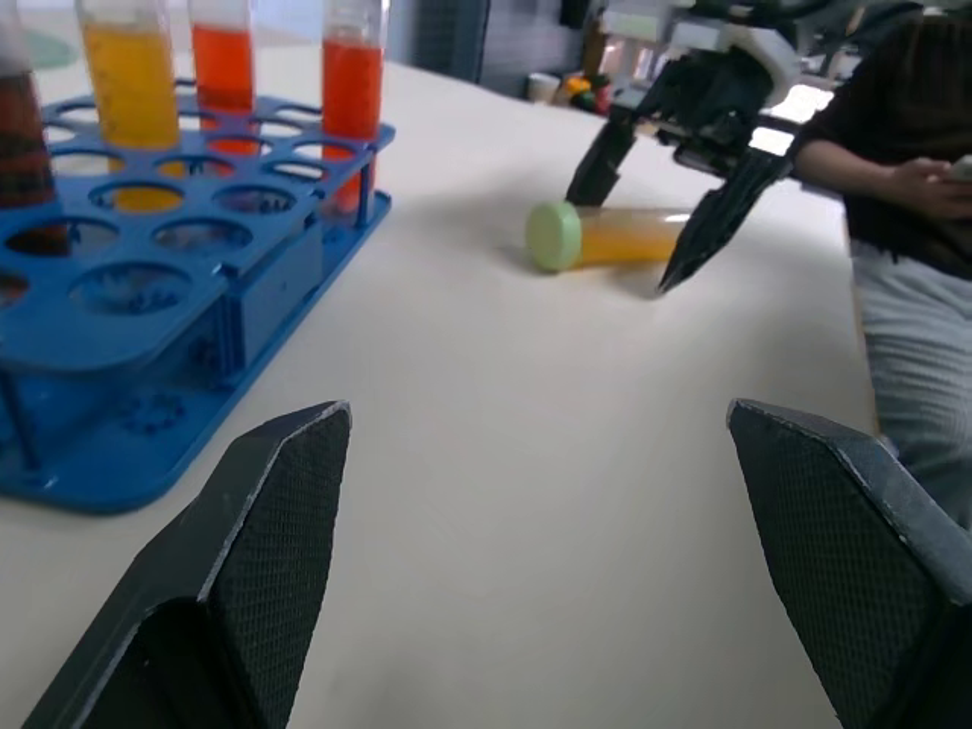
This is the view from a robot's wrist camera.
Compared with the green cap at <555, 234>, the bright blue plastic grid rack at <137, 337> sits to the left in the photo.
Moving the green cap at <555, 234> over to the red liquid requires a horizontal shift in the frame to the left.
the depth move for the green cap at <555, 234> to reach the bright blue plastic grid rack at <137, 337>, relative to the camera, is closer
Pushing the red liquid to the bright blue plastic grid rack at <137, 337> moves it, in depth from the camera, closer
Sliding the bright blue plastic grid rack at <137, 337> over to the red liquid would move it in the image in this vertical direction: up.
